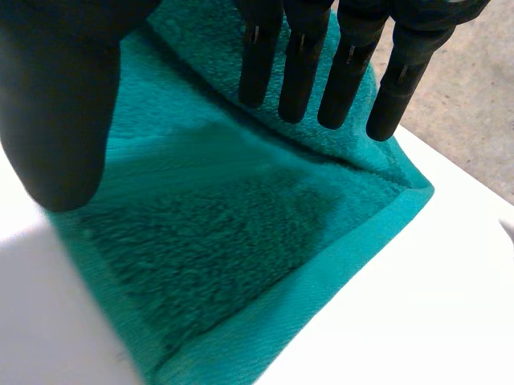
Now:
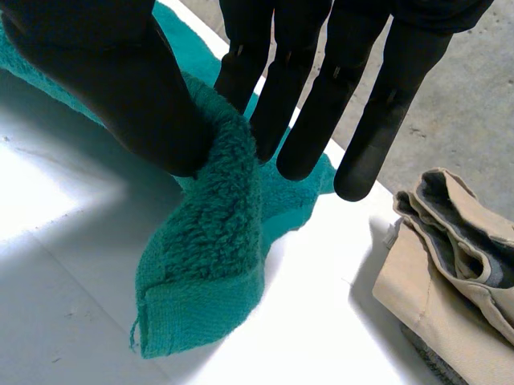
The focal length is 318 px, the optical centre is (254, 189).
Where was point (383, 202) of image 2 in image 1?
[496, 201]
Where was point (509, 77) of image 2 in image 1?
out of view
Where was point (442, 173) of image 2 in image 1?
out of view
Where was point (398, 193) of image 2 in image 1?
out of view
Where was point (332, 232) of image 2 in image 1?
[479, 232]
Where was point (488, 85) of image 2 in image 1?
out of view
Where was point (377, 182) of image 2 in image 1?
[478, 181]
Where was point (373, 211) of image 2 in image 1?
[495, 210]
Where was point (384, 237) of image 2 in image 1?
out of view
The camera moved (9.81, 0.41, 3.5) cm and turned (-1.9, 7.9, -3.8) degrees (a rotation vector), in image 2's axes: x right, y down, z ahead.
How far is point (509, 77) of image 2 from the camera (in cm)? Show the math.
Match in image 1: out of view, so can't triangulate
Depth: about 48.7 cm
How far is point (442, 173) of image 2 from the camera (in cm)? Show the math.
Match in image 1: out of view, so can't triangulate
Depth: about 29.1 cm
